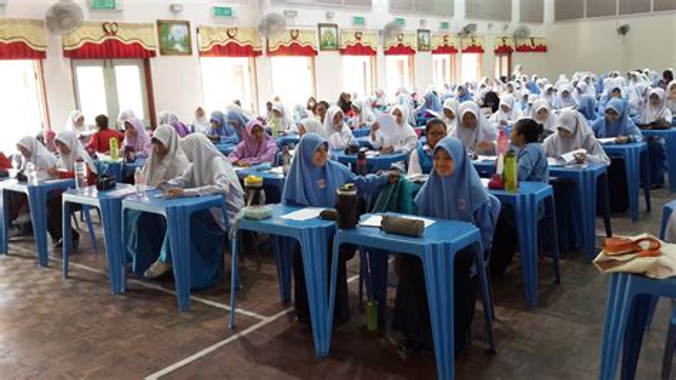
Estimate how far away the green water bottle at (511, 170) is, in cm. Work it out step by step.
Opposite edges: (509, 150), (510, 192)
Real span ≈ 25.6 cm
Span in the image = √((510 - 509)² + (192 - 150)²) = 42 px
Focal length ≈ 610 px
Distance from the camera = focal length · real span / span in the image = 610 · 25.6 / 42 = 371.8 cm
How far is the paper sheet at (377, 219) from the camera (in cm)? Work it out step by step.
Opposite edges: (359, 220), (435, 221)
Real span ≈ 36.6 cm
Span in the image = √((435 - 359)² + (221 - 220)²) = 76 px
Distance from the camera = focal length · real span / span in the image = 610 · 36.6 / 76 = 293.8 cm
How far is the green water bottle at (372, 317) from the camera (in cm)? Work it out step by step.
Opposite edges: (371, 300), (372, 331)
Real span ≈ 17.6 cm
Span in the image = √((372 - 371)² + (331 - 300)²) = 31 px
Distance from the camera = focal length · real span / span in the image = 610 · 17.6 / 31 = 346.3 cm
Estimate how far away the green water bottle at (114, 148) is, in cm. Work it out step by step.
Opposite edges: (114, 137), (114, 160)
Real span ≈ 24.7 cm
Span in the image = 160 - 137 = 23 px
Distance from the camera = focal length · real span / span in the image = 610 · 24.7 / 23 = 655.1 cm
